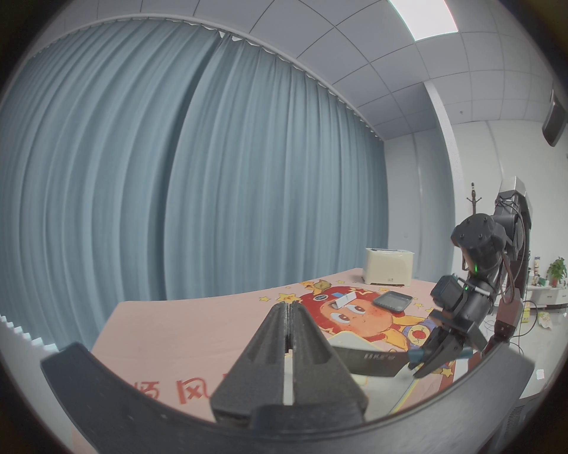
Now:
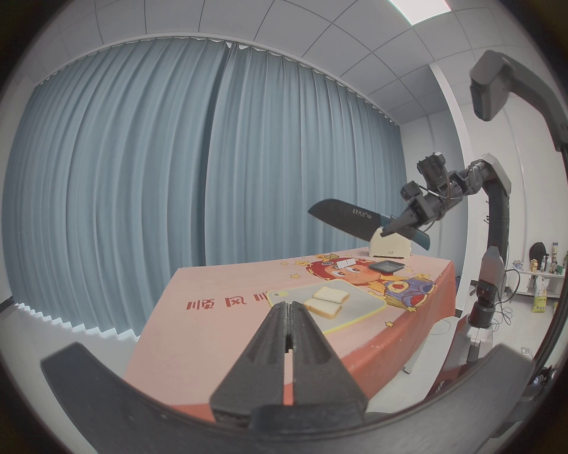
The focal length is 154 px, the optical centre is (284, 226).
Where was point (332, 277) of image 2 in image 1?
[335, 327]
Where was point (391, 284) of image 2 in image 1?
[410, 332]
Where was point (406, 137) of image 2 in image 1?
[390, 154]
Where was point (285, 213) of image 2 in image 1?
[264, 226]
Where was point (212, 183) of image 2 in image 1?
[178, 185]
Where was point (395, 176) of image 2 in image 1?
[378, 191]
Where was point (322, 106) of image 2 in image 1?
[311, 112]
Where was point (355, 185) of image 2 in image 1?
[340, 198]
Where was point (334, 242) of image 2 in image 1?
[316, 261]
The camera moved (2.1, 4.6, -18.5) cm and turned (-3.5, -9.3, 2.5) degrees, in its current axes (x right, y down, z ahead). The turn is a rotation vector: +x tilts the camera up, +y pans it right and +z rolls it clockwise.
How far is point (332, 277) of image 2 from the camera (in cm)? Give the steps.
Same point in image 1: (335, 327)
Lens distortion: too large to triangulate
Estimated depth ≈ 50.7 cm
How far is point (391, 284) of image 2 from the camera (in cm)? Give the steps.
Same point in image 1: (410, 332)
Lens distortion: too large to triangulate
Estimated depth ≈ 41.1 cm
